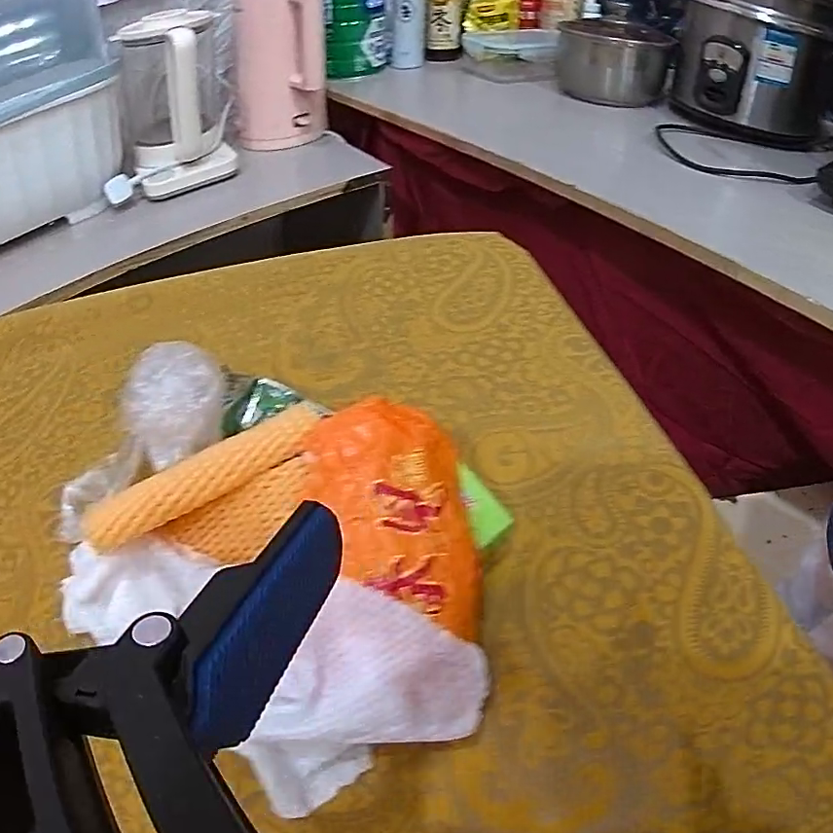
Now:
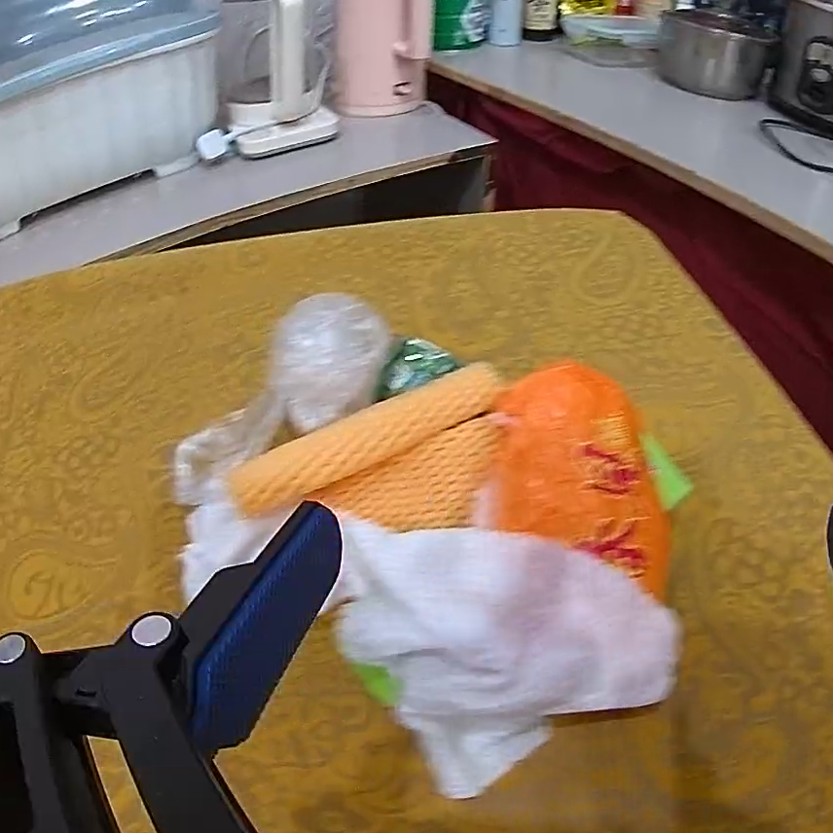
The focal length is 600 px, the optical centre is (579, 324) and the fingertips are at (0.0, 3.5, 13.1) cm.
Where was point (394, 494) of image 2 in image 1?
[231, 530]
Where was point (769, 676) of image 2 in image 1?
[603, 712]
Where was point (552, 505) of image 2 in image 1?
[345, 543]
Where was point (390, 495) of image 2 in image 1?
[228, 531]
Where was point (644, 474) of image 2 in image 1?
[451, 508]
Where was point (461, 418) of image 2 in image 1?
[284, 457]
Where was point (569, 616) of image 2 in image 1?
[361, 651]
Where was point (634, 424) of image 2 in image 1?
[442, 458]
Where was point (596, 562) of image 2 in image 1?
[388, 599]
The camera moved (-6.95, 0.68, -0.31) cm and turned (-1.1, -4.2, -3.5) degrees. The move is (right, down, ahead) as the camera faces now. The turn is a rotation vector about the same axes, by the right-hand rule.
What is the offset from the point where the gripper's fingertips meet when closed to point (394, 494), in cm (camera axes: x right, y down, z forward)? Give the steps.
Match in image 1: (231, 530)
Lens distortion: too large to triangulate
Depth ≈ 25.4 cm
Right of the camera ≈ -8.3 cm
Down from the camera ≈ 7.7 cm
From the fingertips = (right, down, depth) - fingertips = (-8.3, 7.7, 25.4) - (0.0, 3.5, 13.1) = (-8.3, 4.2, 12.3) cm
Between the fingers? no
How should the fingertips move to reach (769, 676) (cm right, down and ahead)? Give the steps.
Match in image 1: (603, 712)
Lens distortion: too large to triangulate
Depth ≈ 22.7 cm
Right of the camera ≈ 8.6 cm
Down from the camera ≈ 15.9 cm
From the fingertips = (right, down, depth) - fingertips = (8.6, 15.9, 22.7) - (0.0, 3.5, 13.1) = (8.6, 12.4, 9.6) cm
Between the fingers? no
